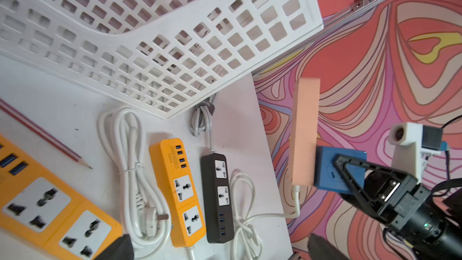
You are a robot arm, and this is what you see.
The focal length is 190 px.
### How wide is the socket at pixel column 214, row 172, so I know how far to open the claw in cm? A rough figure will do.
5

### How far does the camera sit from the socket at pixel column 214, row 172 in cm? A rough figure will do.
37

